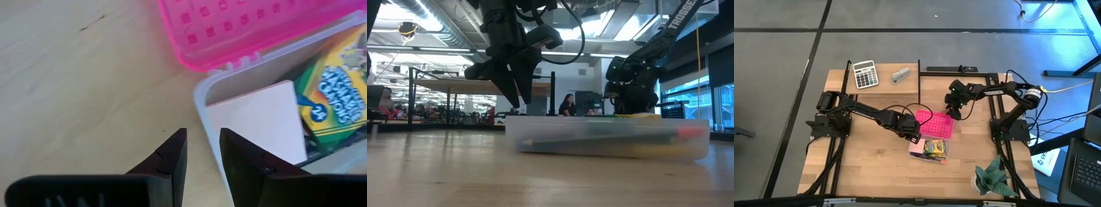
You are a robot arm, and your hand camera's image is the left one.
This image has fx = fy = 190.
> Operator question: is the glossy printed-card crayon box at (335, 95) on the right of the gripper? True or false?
true
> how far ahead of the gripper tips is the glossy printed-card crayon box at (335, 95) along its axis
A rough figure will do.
Roughly 5 centimetres ahead of the tips.
